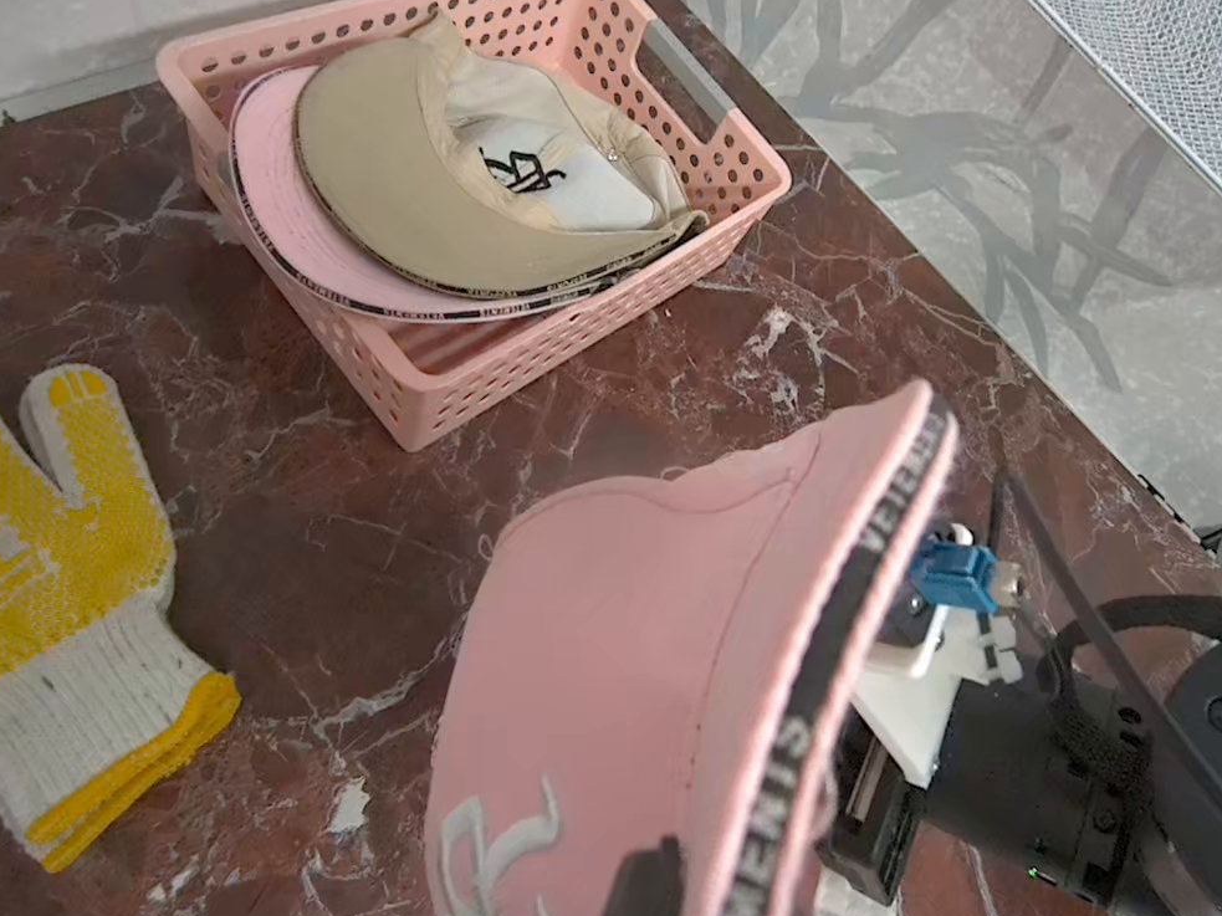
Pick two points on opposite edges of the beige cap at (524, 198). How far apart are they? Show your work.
True span ~ 18.0 cm
Opposite edges: (304, 87), (647, 260)
Apparent span = sqrt((647 - 304)**2 + (260 - 87)**2) = 384 px
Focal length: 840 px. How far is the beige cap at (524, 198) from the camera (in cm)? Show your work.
Distance = focal length * true span / apparent span = 840 * 18.0 / 384 = 39.4 cm
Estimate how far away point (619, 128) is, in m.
0.558
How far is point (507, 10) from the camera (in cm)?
54.3
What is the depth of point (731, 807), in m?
0.076
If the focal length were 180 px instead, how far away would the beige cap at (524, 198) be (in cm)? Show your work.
Distance = focal length * true span / apparent span = 180 * 18.0 / 384 = 8.4 cm
